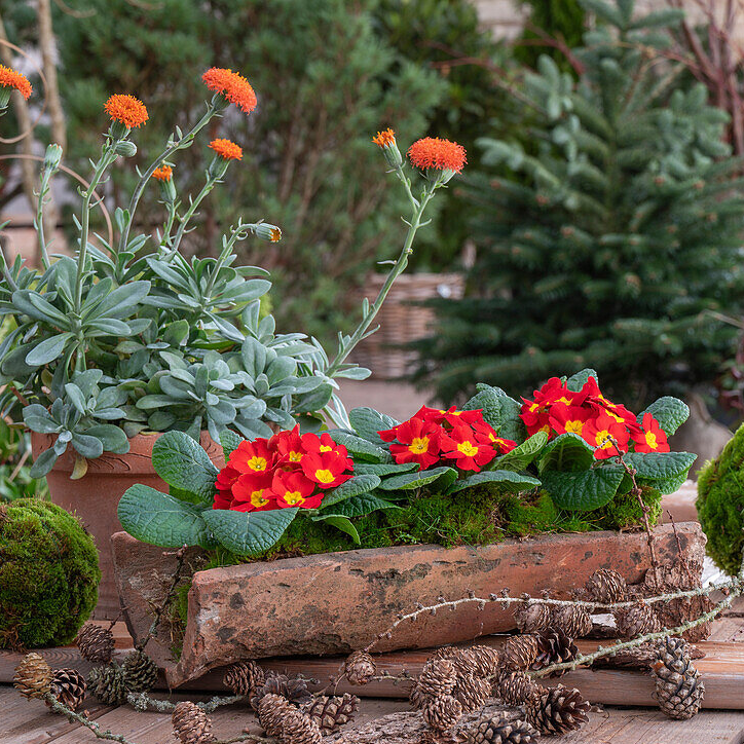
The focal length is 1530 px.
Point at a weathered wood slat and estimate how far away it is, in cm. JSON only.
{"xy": [722, 667], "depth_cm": 96.9}
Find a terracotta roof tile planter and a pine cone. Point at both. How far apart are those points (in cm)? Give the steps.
Terracotta roof tile planter: at (366, 595), depth ≈ 98.7 cm
Pine cone: at (677, 680), depth ≈ 94.0 cm
Difference across the image ≈ 19.7 cm
Depth difference = 98.7 − 94.0 = 4.7 cm
Distance = √(difference across the image² + depth difference²) = √(19.7² + 4.7²) = 20.3 cm
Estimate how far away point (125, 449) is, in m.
1.135
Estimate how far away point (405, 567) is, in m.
0.992
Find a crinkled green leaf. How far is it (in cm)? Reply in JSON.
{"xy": [248, 528], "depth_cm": 95.5}
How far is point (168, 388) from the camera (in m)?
1.142
